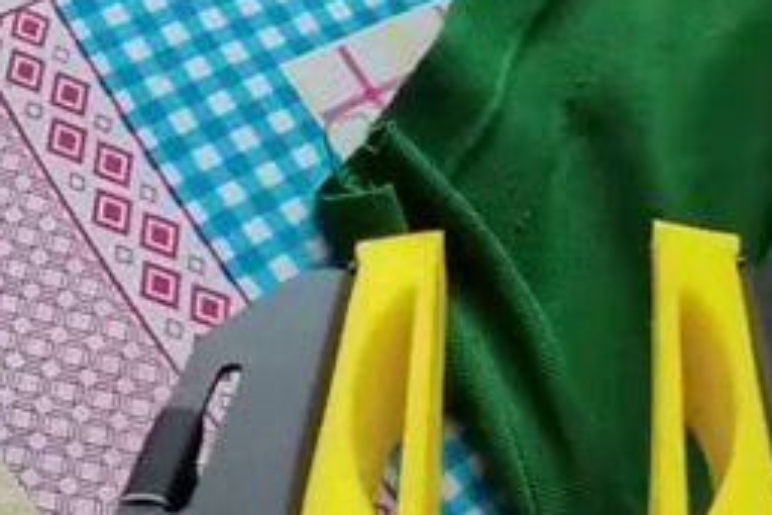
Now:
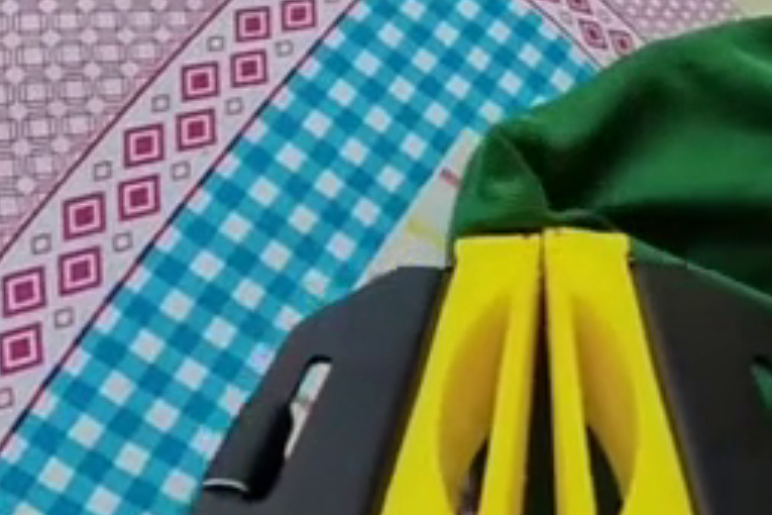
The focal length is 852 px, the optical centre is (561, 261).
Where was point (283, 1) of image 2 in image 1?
out of view
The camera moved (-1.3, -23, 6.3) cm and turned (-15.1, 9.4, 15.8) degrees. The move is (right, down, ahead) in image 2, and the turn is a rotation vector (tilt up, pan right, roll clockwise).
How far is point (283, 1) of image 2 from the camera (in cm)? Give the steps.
Match in image 1: out of view, so can't triangulate
Estimated depth ≈ 23.4 cm
